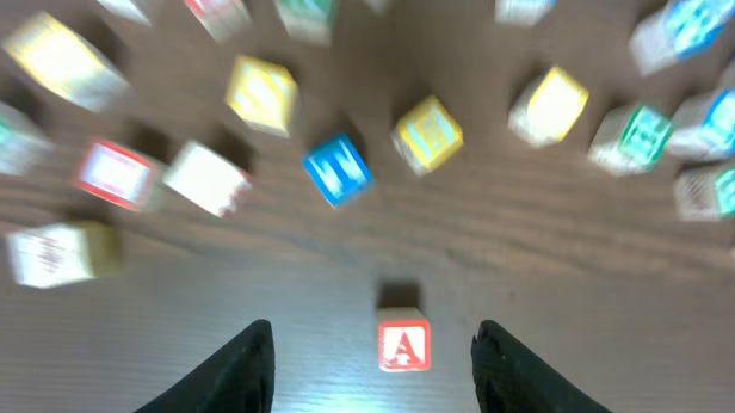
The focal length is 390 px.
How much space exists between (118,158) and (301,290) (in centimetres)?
13.2

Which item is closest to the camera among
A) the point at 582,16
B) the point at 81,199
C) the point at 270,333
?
the point at 270,333

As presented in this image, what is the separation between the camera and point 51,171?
0.794 feet

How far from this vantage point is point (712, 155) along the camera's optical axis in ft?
0.924

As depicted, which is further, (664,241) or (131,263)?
(664,241)

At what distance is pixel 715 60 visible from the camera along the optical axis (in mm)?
284

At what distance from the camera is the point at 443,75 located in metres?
0.265

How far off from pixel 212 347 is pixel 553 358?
0.231m

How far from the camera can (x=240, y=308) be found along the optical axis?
25.1cm

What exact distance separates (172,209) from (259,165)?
0.062m

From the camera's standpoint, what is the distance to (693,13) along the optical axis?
0.818 feet

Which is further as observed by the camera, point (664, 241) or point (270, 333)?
point (664, 241)

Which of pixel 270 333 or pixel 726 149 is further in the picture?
pixel 726 149

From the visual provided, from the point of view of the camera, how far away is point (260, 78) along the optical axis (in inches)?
8.82

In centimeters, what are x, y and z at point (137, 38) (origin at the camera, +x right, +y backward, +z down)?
(-14.8, -24.8, -10.8)

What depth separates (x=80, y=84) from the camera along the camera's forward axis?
221 mm

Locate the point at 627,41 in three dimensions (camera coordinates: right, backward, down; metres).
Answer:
(0.190, -0.278, -0.121)

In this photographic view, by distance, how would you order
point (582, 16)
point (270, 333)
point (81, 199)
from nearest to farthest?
1. point (270, 333)
2. point (81, 199)
3. point (582, 16)

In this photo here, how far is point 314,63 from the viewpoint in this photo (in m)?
0.258

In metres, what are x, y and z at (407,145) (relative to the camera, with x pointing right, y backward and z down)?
(0.024, -0.234, -0.037)

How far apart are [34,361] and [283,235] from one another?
0.560ft

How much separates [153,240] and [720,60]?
42.2 cm

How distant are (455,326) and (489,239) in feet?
0.210
